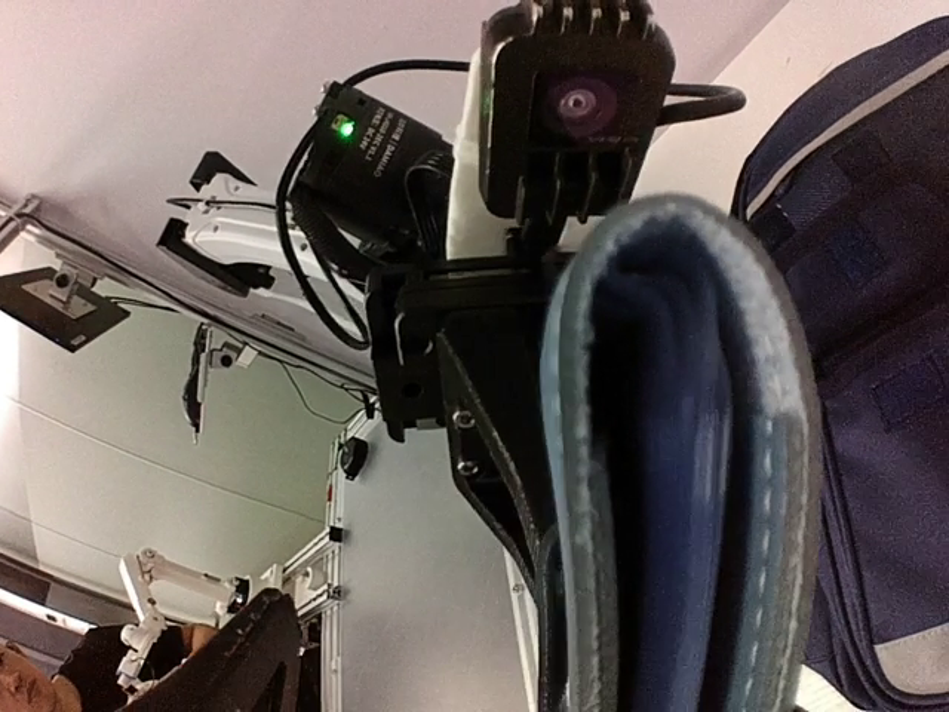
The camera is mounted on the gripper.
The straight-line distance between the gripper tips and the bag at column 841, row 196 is 230 mm.
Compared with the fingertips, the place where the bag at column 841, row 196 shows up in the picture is higher.
